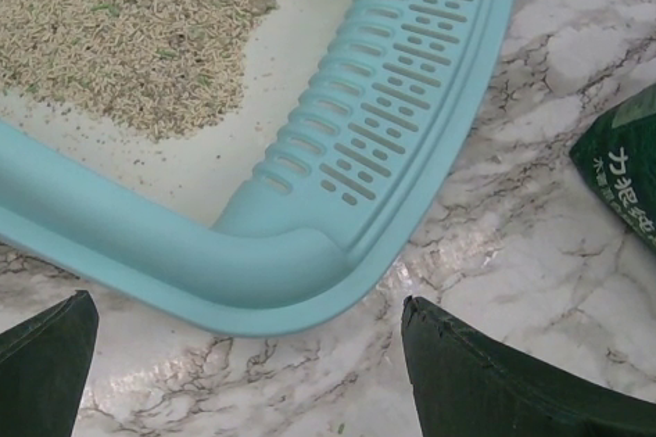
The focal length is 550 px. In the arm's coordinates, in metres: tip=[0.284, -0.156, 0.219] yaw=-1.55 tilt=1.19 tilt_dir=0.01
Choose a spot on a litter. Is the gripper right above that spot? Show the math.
Litter: pixel (107, 14)
Going straight down, the gripper lands at: (251, 372)
Error right in the image ~ -0.107 m
Error up in the image ~ 0.251 m
Image right, in the arm's axes = (cos(yaw), sin(yaw)) = (cos(-1.55), sin(-1.55)) = (0.021, -1.000)
Image up, in the arm's axes = (-sin(yaw), cos(yaw)) = (1.000, 0.021)
Move = error right * image right + error up * image up = -0.107 * (0.021, -1.000) + 0.251 * (1.000, 0.021) = (0.249, 0.112) m
Goal = tip + move = (0.284, -0.156) + (0.249, 0.112) = (0.533, -0.044) m
Length of the move = sqrt(0.249**2 + 0.112**2) = 0.273 m
Lined up (within 0.02 m)? 0.273 >= 0.02, so no
